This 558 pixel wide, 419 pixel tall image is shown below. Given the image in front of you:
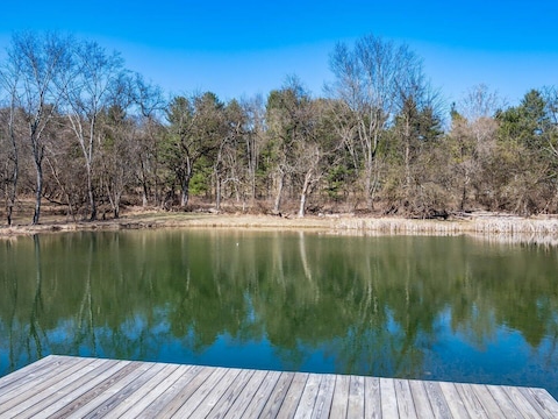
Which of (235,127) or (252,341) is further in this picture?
(235,127)

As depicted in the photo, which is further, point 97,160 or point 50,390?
point 97,160

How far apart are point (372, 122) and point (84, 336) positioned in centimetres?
3114

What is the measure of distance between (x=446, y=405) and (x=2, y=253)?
733 inches

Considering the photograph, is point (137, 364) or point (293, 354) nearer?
point (137, 364)

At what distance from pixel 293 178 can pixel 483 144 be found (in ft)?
45.6

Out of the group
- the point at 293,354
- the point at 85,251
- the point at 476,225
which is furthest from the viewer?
the point at 476,225

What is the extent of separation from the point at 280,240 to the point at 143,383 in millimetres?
17853

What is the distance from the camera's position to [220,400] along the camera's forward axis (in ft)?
14.8

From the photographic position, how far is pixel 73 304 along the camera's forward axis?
11.3m

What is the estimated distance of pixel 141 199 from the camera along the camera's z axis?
39.4 metres

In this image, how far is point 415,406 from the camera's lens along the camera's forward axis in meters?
4.32

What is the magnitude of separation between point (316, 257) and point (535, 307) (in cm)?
816

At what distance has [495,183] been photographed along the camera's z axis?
3162 cm

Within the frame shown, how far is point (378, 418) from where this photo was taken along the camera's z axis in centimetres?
409

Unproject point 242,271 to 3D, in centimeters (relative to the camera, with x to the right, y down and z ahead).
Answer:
(-118, 201, 1514)

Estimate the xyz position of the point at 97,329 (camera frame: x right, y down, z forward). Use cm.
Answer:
(-361, 239, 930)

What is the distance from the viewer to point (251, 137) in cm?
3989

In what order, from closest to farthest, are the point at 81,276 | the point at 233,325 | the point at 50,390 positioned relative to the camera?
the point at 50,390, the point at 233,325, the point at 81,276

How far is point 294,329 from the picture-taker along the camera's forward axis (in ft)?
30.1

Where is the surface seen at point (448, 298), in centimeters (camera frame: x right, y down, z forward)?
(423, 222, 1176)

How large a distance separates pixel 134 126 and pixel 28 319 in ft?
92.8

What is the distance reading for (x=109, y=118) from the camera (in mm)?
36715
